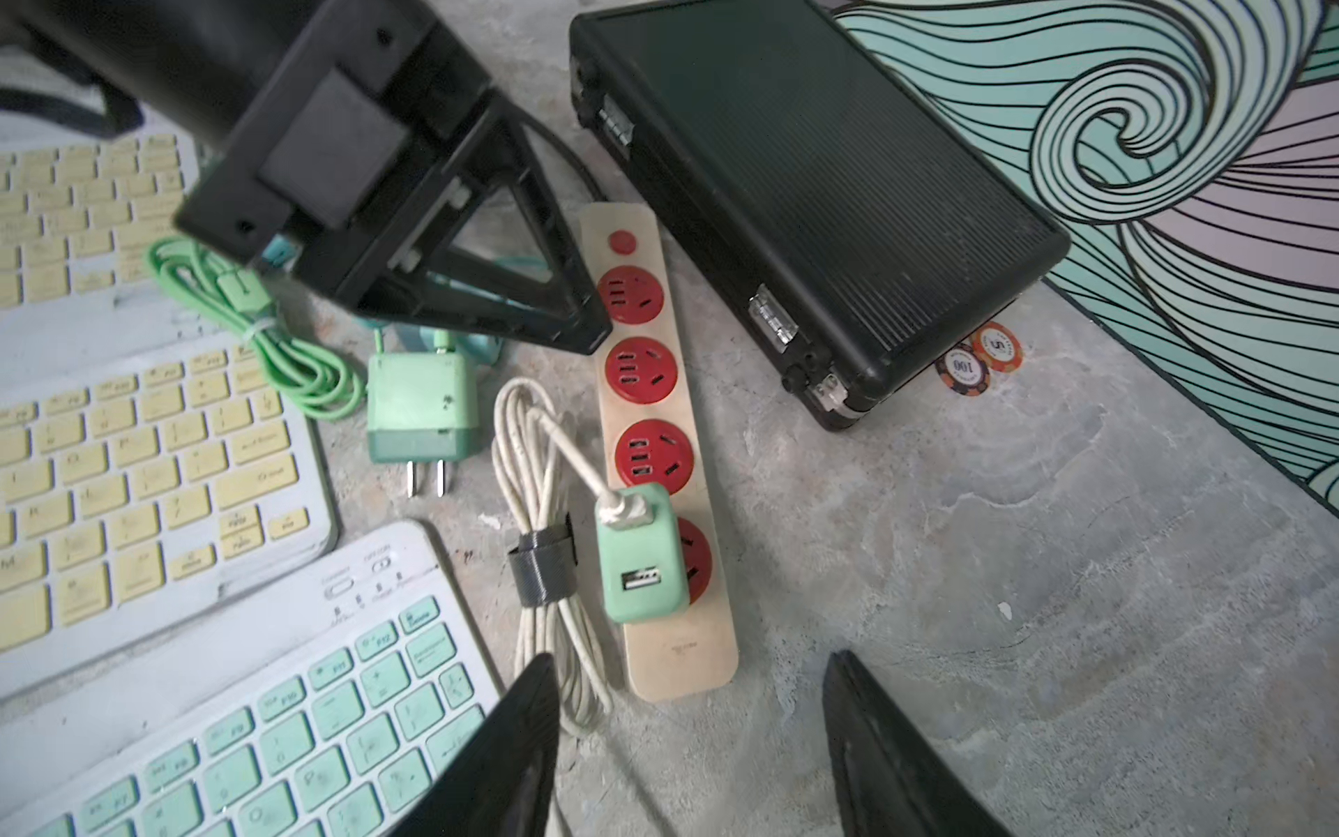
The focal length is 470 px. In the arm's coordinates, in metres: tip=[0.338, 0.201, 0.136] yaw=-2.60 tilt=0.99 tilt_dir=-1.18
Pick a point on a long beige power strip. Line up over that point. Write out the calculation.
Long beige power strip: pixel (681, 652)
Where the gripper would land: (615, 687)
Gap right in the image ≈ 0.022 m
Gap up in the image ≈ 0.012 m
Image right, in the arm's axes = (cos(yaw), sin(yaw)) = (cos(-2.60), sin(-2.60)) = (-0.857, -0.516)
Image up, in the arm's axes = (-sin(yaw), cos(yaw)) = (0.516, -0.857)
Move = gap right × image right + gap up × image up = 0.022 × (-0.857, -0.516) + 0.012 × (0.516, -0.857) = (-0.013, -0.022) m
New position = tip + move = (0.338, 0.201) + (-0.013, -0.022) = (0.325, 0.179) m
Distance to move = √((-0.013)² + (-0.022)²) = 0.026 m
Lined up to begin with (within 0.02 m)? 0.026 ≥ 0.02, so no
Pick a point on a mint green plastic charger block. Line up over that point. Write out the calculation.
Mint green plastic charger block: pixel (641, 558)
Where the gripper would land: (615, 687)
Gap right in the image ≈ -0.003 m
Gap up in the image ≈ 0.034 m
Image right, in the arm's axes = (cos(yaw), sin(yaw)) = (cos(-2.60), sin(-2.60)) = (-0.857, -0.516)
Image up, in the arm's axes = (-sin(yaw), cos(yaw)) = (0.516, -0.857)
Move = gap right × image right + gap up × image up = -0.003 × (-0.857, -0.516) + 0.034 × (0.516, -0.857) = (0.020, -0.028) m
New position = tip + move = (0.338, 0.201) + (0.020, -0.028) = (0.358, 0.173) m
Distance to move = √(0.020² + (-0.028)²) = 0.034 m
Lined up to begin with (within 0.02 m)? 0.034 ≥ 0.02, so no
